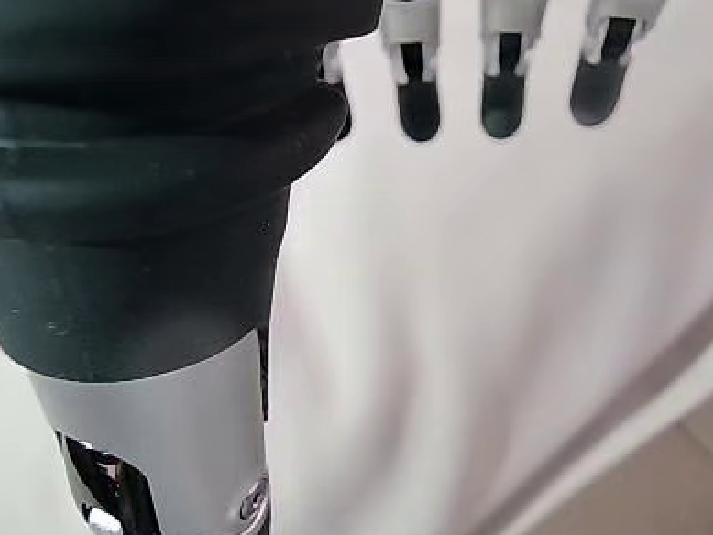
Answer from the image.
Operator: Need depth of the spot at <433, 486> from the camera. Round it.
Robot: Looks like 30 centimetres.
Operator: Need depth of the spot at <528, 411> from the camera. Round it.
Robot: Looks like 31 centimetres.
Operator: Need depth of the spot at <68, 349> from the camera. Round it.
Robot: Looks like 6 centimetres.
